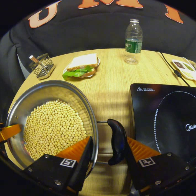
Can you tell me whether the spot at 86,60 or the induction cooktop @ 172,120 is closer to the camera? Tell me briefly. The induction cooktop @ 172,120 is nearer.
As seen in the photo, which lies farther from the camera: the pot @ 52,120 or the desk @ 111,78? Tell me briefly. It's the desk.
Tell which is farther away: the spot at 109,117 or the spot at 149,55. Tell me briefly. The farther one is the spot at 149,55.
Say whether the spot at 49,93 is located less than 30 centimeters from the camera that shot this. Write 1 for yes and 0 for no. 1
Could you tell me how far apart the desk @ 111,78 and the spot at 147,154 really are in cm? Tell me briefly. Around 24.9 centimeters.
